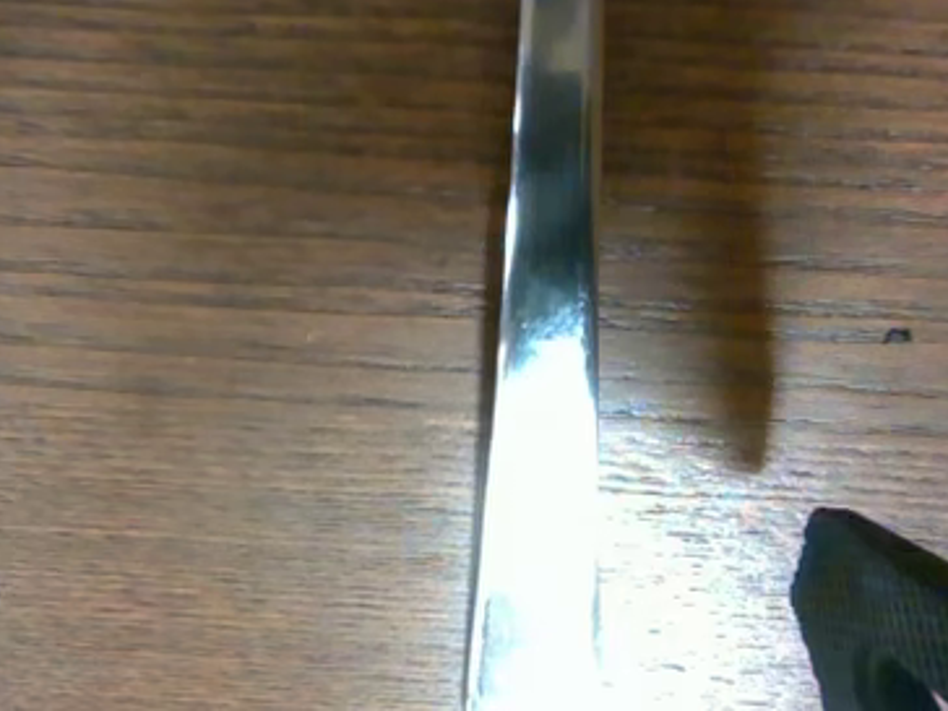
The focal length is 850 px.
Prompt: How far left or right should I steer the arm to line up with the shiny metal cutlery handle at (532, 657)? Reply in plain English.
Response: Laterally, the shiny metal cutlery handle at (532, 657) lies away from the gripper tips by 2.0 centimeters to the right.

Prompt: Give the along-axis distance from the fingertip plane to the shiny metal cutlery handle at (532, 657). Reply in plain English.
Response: The forward distance from the fingertips along the gripper's axis to the shiny metal cutlery handle at (532, 657) is 0.7 centimeters.

